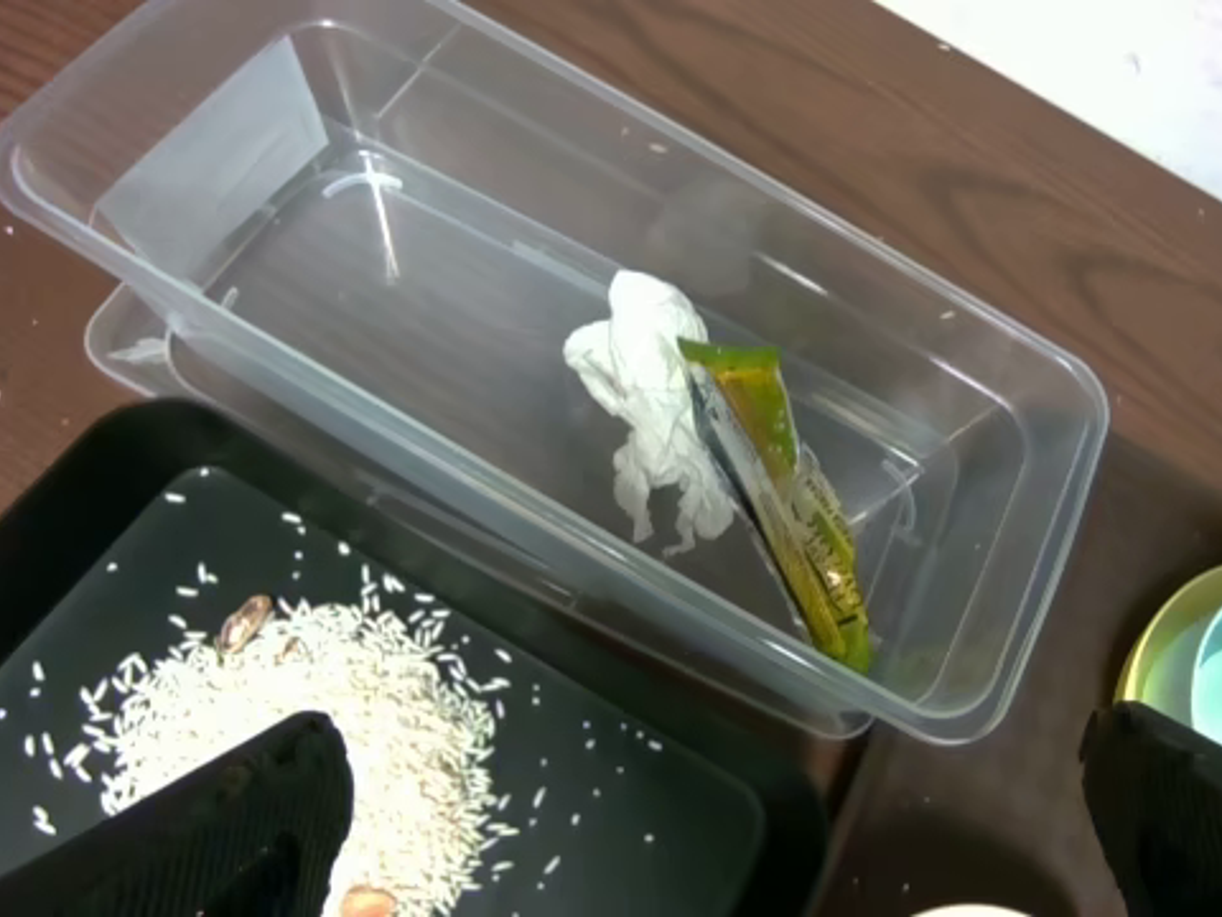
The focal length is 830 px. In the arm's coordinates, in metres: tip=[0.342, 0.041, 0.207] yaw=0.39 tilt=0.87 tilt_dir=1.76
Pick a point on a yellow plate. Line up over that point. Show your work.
Yellow plate: pixel (1205, 594)
Going straight down, the gripper lands at: (565, 783)
Offset right in the image ≈ 0.256 m
Offset up in the image ≈ 0.075 m
Image right, in the arm's axes = (cos(yaw), sin(yaw)) = (cos(0.39), sin(0.39)) = (0.925, 0.380)
Image up, in the arm's axes = (-sin(yaw), cos(yaw)) = (-0.380, 0.925)
Move = offset right * image right + offset up * image up = 0.256 * (0.925, 0.380) + 0.075 * (-0.380, 0.925) = (0.208, 0.167) m
Target = tip + move = (0.342, 0.041) + (0.208, 0.167) = (0.550, 0.208) m
Length of the move = sqrt(0.208^2 + 0.167^2) = 0.267 m
Lined up to begin with (within 0.02 m)? 0.267 >= 0.02, so no
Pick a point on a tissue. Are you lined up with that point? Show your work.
Tissue: pixel (622, 357)
Going straight down, the gripper lands at: (565, 783)
Offset right in the image ≈ 0.008 m
Offset up in the image ≈ 0.147 m
Image right, in the arm's axes = (cos(yaw), sin(yaw)) = (cos(0.39), sin(0.39)) = (0.925, 0.380)
Image up, in the arm's axes = (-sin(yaw), cos(yaw)) = (-0.380, 0.925)
Move = offset right * image right + offset up * image up = 0.008 * (0.925, 0.380) + 0.147 * (-0.380, 0.925) = (-0.048, 0.139) m
Target = tip + move = (0.342, 0.041) + (-0.048, 0.139) = (0.294, 0.180) m
Length of the move = sqrt((-0.048)^2 + 0.139^2) = 0.147 m
Lined up (within 0.02 m)? 0.147 >= 0.02, so no
